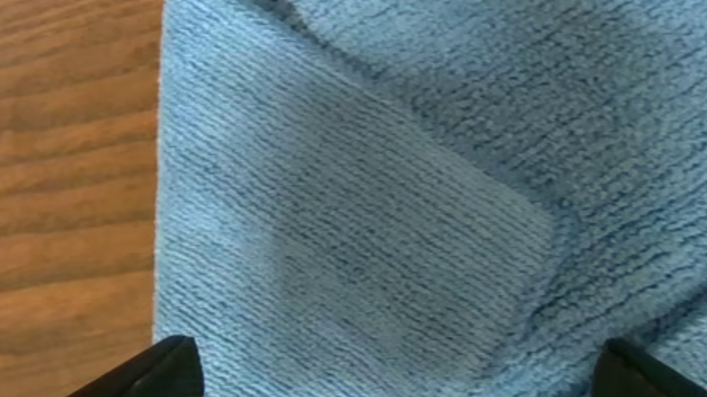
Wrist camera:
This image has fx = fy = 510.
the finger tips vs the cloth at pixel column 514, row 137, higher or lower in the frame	lower
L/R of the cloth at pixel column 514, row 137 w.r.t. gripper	right
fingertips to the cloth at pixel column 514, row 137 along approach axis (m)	0.05
